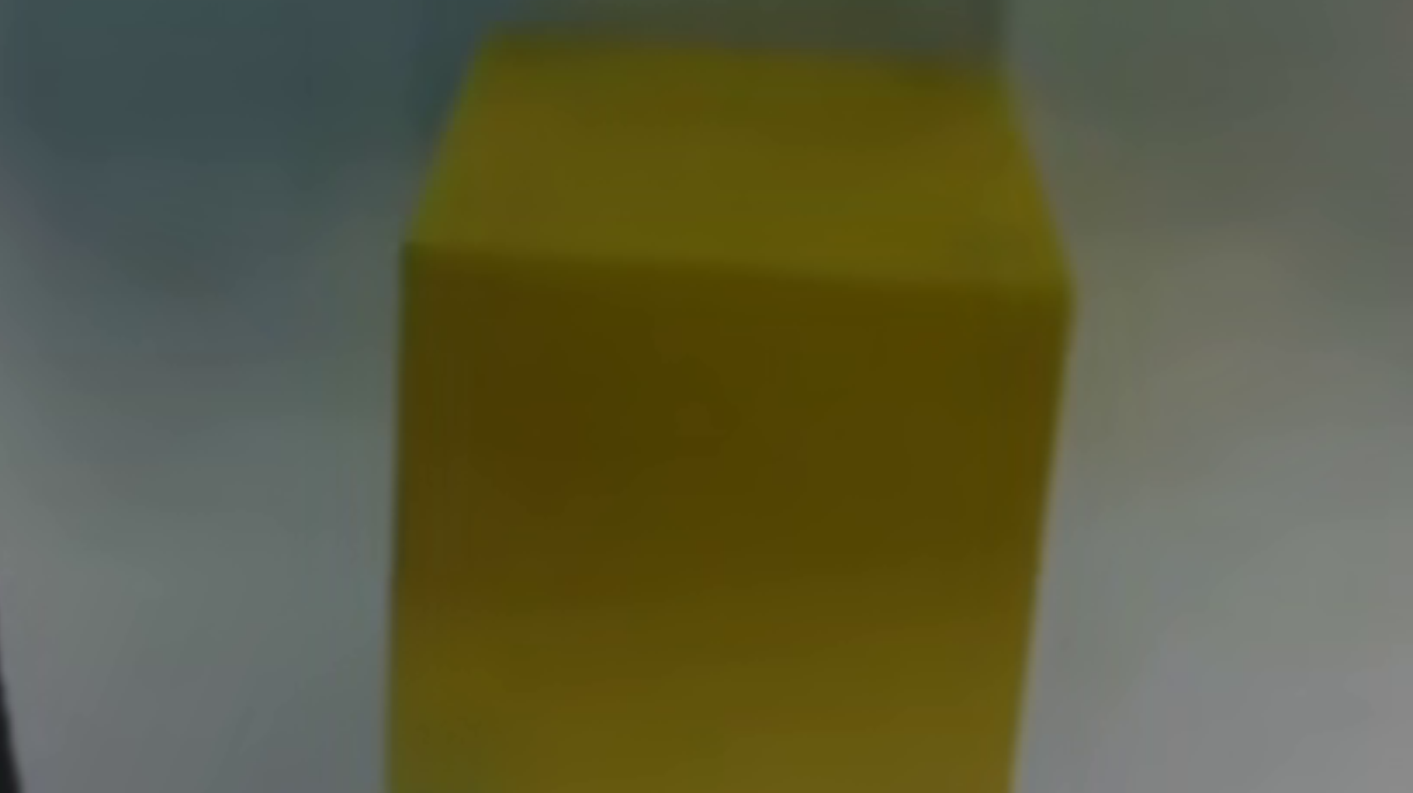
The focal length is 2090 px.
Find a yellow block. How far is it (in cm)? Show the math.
Location: (735, 303)
Opposite edges: (402, 415), (1048, 461)
Span in pixels = √((1048 - 402)² + (461 - 415)²) = 648 px
True span ≈ 3.8 cm
Distance = focal length × true span / span in pixels = 2090 × 3.8 / 648 = 12.3 cm
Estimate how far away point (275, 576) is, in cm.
17.8
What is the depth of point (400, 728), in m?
0.129
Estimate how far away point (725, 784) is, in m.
0.130
